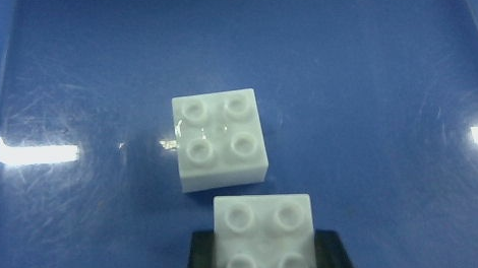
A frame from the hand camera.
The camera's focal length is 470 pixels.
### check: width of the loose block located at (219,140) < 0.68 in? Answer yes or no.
no

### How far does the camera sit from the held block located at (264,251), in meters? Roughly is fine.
0.15 m

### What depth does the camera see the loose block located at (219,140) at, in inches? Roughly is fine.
7 in

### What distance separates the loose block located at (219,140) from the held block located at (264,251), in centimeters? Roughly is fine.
4 cm

